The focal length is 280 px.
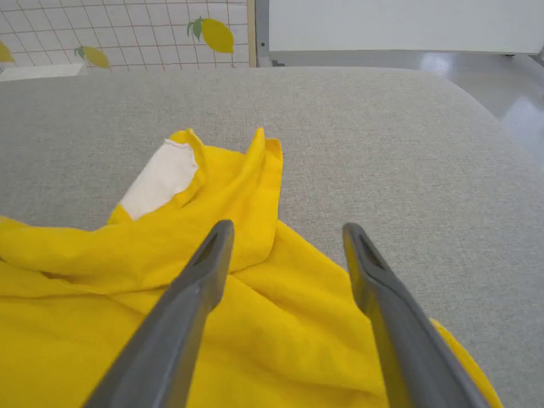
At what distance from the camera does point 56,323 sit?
0.159 metres

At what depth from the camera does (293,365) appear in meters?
0.151

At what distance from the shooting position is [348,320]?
0.159 m

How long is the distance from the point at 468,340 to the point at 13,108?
424mm

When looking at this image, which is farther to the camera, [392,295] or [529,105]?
[529,105]

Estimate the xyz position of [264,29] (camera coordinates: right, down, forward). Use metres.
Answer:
(-0.021, -0.541, 0.853)

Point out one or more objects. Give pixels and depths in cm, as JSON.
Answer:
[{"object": "garment", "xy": [85, 306], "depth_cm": 16.6}]

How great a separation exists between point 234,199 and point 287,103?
0.460 feet

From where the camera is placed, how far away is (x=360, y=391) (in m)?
0.148

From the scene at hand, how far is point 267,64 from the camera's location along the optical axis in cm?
93.8

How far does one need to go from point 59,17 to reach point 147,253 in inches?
31.60

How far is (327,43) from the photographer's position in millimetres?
927

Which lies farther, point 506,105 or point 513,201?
point 506,105

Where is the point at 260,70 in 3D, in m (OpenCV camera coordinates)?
(-0.013, -0.159, 0.331)

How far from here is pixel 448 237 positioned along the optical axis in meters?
0.210

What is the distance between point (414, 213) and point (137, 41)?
31.35 inches

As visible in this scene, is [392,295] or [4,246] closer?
[392,295]

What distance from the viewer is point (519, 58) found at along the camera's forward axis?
1.090 metres
